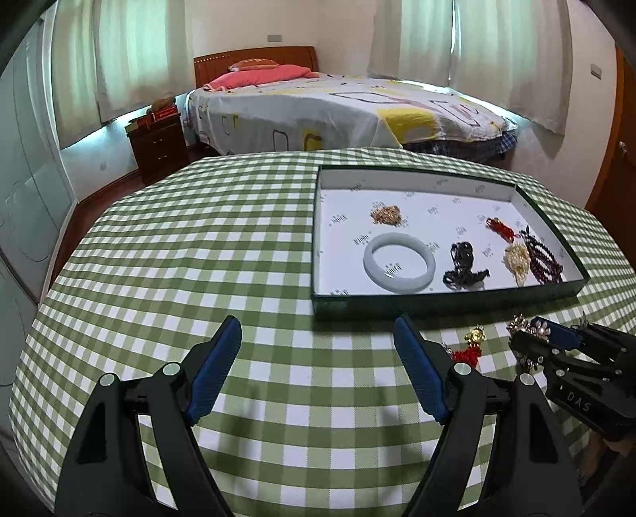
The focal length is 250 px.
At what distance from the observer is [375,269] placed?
0.21 meters

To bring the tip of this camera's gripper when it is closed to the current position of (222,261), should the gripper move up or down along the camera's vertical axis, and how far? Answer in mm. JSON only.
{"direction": "up", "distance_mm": 30}

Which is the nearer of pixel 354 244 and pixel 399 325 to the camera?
pixel 399 325

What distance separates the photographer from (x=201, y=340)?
0.17 metres

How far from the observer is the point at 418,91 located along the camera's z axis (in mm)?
1121

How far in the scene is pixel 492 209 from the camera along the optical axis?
297mm

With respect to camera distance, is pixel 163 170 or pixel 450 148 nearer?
pixel 450 148

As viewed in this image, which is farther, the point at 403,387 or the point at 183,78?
the point at 183,78

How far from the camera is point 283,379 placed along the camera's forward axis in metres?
0.15

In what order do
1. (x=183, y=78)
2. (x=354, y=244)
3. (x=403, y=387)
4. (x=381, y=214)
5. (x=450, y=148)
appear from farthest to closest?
(x=183, y=78), (x=450, y=148), (x=381, y=214), (x=354, y=244), (x=403, y=387)

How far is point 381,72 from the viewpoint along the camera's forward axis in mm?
1622

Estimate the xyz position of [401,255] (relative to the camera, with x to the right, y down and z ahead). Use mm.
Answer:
(81, -1, 232)

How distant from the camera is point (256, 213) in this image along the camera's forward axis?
29.2 centimetres

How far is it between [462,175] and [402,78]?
1.82m

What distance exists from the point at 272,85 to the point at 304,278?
165.4 centimetres

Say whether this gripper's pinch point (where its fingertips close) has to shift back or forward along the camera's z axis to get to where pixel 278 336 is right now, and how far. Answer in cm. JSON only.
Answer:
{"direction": "forward", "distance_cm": 4.5}

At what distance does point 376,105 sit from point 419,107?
0.552 feet

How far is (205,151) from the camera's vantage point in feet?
6.15

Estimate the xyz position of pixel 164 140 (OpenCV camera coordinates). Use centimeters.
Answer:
(-120.9, -91.7, 149.0)

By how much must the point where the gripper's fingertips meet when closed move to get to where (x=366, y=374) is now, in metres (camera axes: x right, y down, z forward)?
(0.033, 0.046, 0.022)

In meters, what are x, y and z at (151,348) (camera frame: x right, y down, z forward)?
(-0.141, 0.077, 0.161)

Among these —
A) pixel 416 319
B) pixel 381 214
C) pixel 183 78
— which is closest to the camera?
pixel 416 319

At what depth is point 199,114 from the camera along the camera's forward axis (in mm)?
1399

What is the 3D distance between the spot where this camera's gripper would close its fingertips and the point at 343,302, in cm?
3.6

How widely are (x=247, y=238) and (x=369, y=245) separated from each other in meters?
0.13

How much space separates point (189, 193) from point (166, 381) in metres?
0.35

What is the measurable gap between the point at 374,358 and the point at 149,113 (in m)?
2.23
